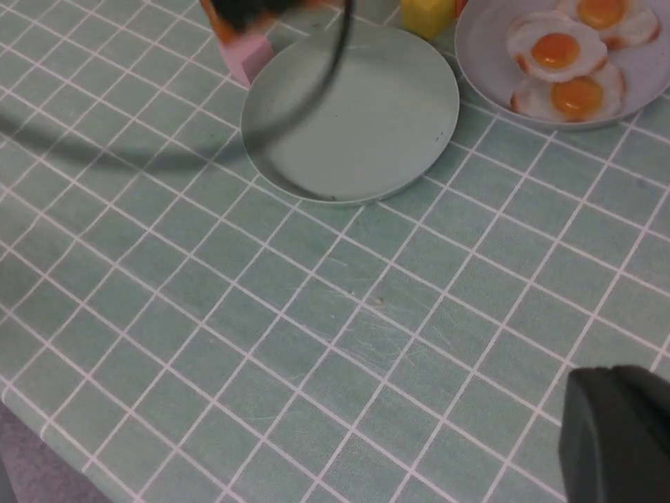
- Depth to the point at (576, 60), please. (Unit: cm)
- approx. 52.5 cm
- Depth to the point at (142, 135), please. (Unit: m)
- approx. 0.597 m
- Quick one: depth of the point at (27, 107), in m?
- approx. 0.642 m
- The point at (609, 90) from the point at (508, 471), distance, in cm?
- approx. 31.6 cm
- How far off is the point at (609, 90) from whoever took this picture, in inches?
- approx. 20.3 in
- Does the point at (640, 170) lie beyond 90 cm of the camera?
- no
